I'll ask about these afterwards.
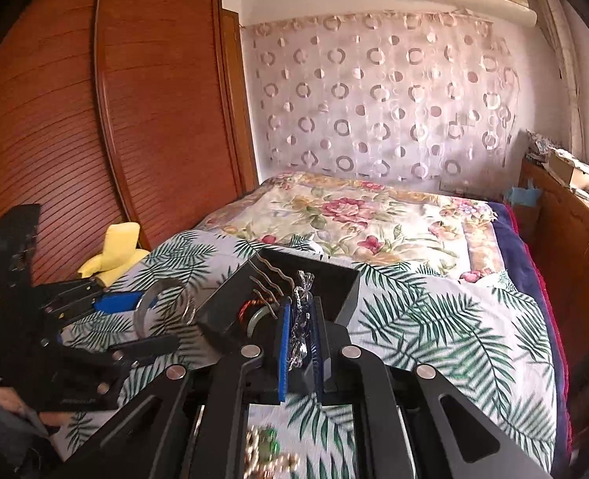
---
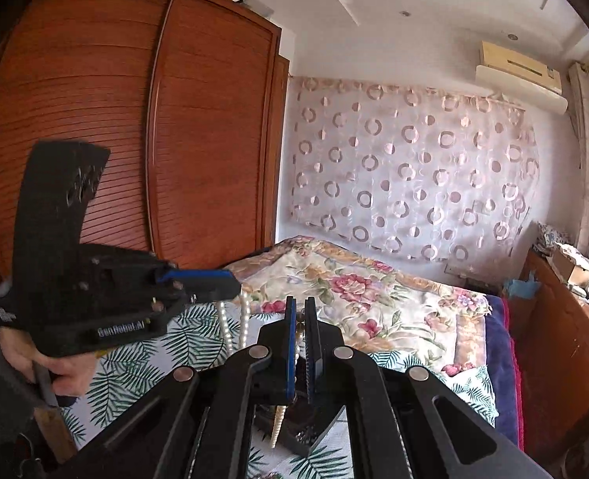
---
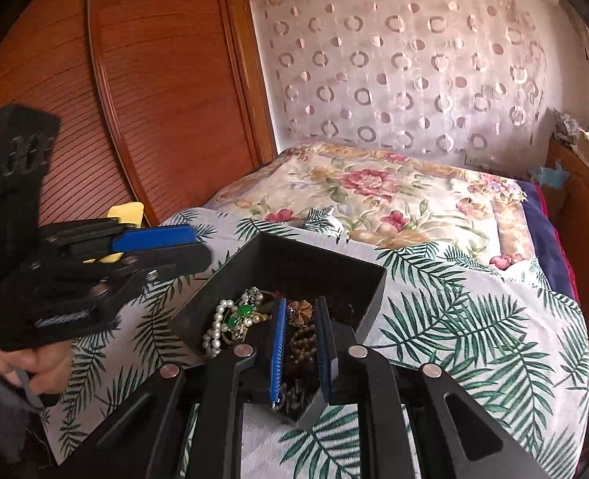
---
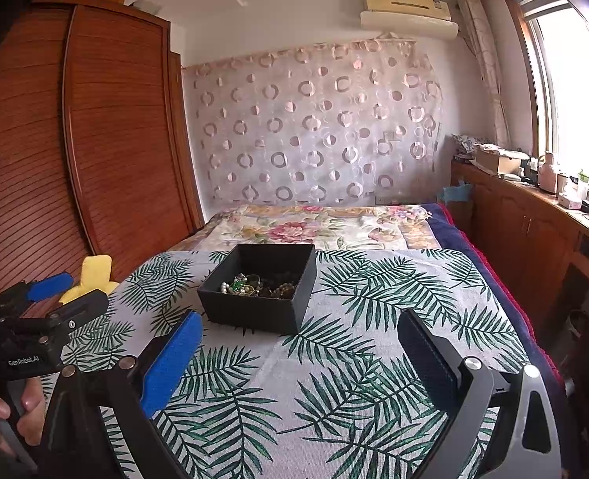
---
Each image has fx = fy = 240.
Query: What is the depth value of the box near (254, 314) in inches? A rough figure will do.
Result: 11 inches
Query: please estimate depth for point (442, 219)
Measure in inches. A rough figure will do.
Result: 46 inches
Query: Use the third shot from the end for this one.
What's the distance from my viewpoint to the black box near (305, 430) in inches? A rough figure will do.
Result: 10 inches
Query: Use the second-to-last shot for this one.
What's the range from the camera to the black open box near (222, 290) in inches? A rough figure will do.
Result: 8 inches
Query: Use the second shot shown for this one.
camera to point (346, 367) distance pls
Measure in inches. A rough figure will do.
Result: 3 inches
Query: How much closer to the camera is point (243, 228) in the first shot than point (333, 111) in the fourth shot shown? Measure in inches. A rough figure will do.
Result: 34 inches
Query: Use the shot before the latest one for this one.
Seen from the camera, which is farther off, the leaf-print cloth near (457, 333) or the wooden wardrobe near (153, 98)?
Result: the wooden wardrobe
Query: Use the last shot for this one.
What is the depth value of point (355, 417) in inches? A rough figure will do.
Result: 7 inches
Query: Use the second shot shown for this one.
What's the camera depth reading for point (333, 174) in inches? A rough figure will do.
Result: 84 inches
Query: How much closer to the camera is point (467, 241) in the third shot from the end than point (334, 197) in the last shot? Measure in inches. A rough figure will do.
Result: 21 inches
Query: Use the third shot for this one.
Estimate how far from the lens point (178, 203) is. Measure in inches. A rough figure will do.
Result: 38 inches
